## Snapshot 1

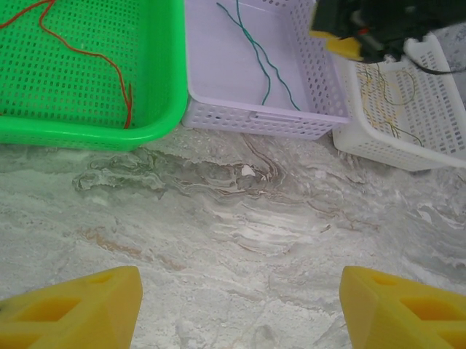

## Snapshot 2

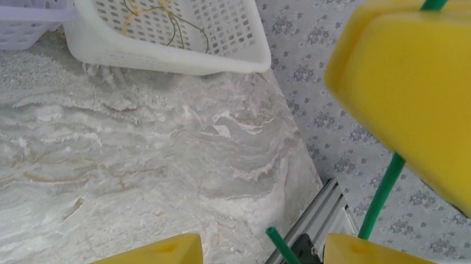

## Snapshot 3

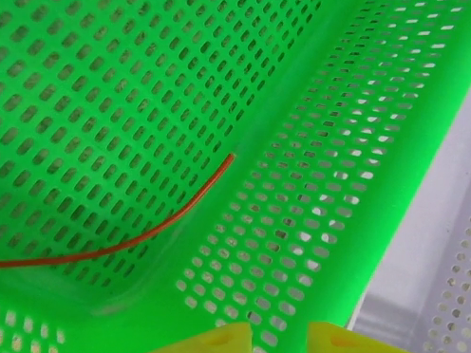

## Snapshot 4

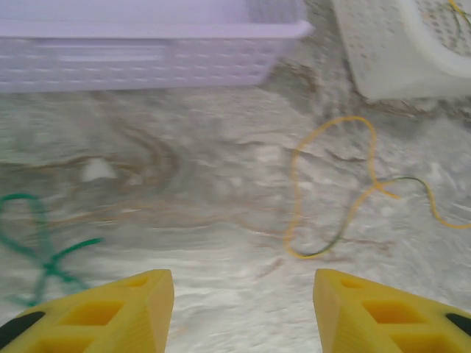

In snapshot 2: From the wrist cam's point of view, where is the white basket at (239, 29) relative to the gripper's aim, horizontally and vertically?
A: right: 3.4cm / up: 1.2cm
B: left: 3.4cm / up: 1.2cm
B
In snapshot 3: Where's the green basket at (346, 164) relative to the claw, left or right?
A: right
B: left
A
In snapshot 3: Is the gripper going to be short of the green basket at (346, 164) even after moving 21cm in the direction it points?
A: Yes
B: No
B
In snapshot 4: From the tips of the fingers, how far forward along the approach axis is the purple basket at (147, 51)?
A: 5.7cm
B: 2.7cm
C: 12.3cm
C
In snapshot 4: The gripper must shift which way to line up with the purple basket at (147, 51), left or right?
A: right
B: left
B
